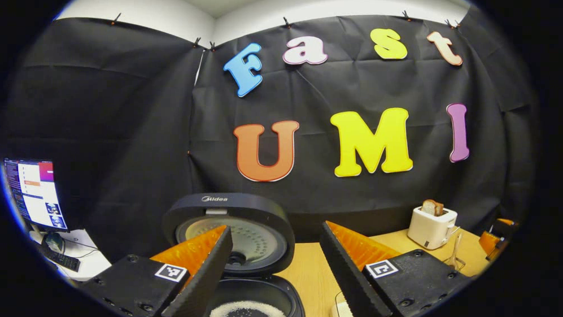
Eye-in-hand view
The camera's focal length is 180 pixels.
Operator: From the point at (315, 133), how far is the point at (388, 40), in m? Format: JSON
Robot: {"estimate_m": 0.622}
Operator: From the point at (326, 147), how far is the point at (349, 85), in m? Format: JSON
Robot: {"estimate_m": 0.311}
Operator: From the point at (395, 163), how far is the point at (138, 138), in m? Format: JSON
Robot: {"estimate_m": 1.101}
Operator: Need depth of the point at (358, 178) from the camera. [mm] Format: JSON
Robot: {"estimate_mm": 644}
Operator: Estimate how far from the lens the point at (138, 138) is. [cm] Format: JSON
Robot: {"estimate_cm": 63.1}
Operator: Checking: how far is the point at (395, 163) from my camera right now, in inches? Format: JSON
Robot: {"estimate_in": 23.0}
